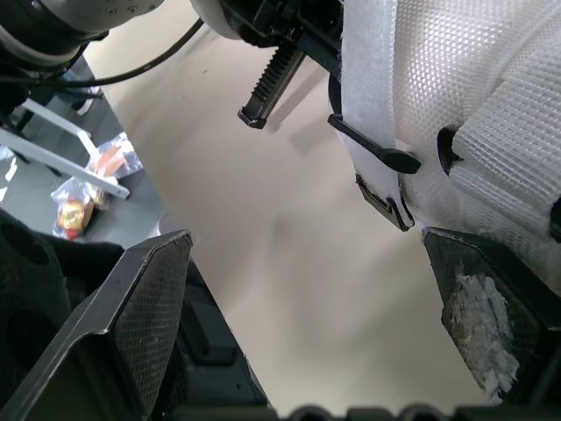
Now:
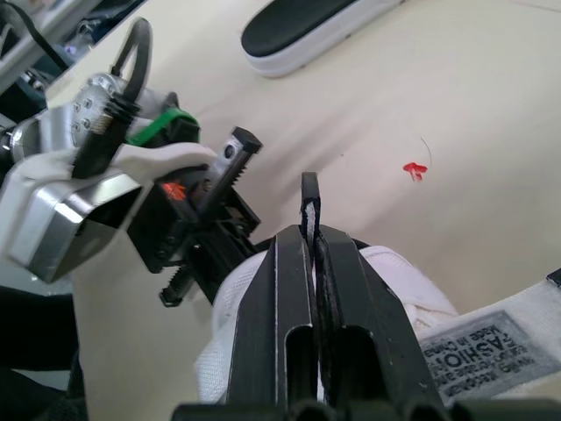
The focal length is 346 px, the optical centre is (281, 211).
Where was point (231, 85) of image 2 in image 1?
out of view
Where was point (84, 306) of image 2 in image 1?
[151, 170]
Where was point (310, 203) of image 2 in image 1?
moved
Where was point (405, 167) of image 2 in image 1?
out of view
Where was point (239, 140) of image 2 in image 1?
out of view
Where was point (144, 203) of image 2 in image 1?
out of view
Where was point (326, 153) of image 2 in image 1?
out of view
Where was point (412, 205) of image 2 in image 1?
out of view
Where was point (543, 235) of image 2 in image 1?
out of view
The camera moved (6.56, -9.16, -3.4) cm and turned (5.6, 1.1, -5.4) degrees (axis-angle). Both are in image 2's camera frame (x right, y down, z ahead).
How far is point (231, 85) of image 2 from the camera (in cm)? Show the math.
In image 1: out of view, so can't triangulate
Depth ≈ 32.7 cm
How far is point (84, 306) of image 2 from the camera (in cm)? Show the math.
In image 1: (151, 170)
Lens distortion: small
Without the rotation = (151, 170) rotated by (-5.6, -1.1, 5.4) degrees = (147, 191)
Shift in y = 191 - 306 = -115 px
Pixels from centre = 191 - 211 = -20 px
Depth = (focal length · move down - pixels from centre · move ahead) / shift = (346 · (-9.16) - (-20) · (-3.4)) / (-115) = (-3169.36 - 68) / (-115) = -3237.36 / (-115) = 28.2 cm
